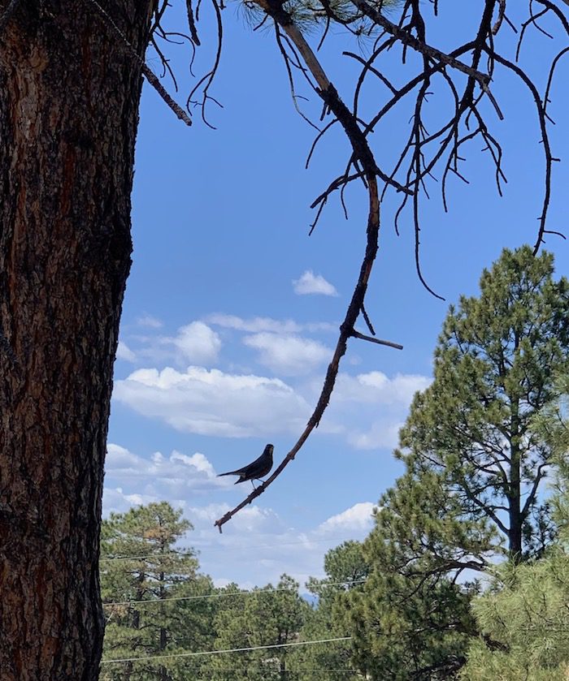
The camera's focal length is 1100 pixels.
### Let me know the depth of the bird @ column 254, row 467. (Unit: meters)
4.01m.

### How far does the camera sit from pixel column 9, row 71, in meters?
3.87m.

### camera to pixel column 67, row 300 distance pls
(Unit: meters)
3.86m.

### In this picture, how far from the camera is pixel column 68, row 22, in meters?
3.89m.

### camera to pixel column 93, row 421 distance pls
(Unit: meters)
3.87m.

